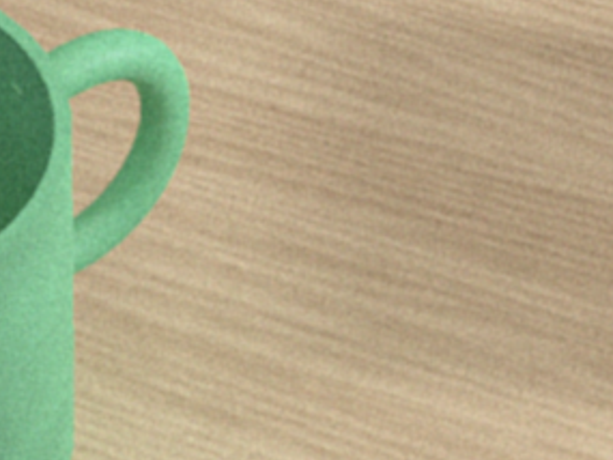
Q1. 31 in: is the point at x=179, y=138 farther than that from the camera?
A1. No.

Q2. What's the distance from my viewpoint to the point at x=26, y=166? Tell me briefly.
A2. Its depth is about 18.7 in.

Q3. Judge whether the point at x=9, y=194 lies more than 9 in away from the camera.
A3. Yes.

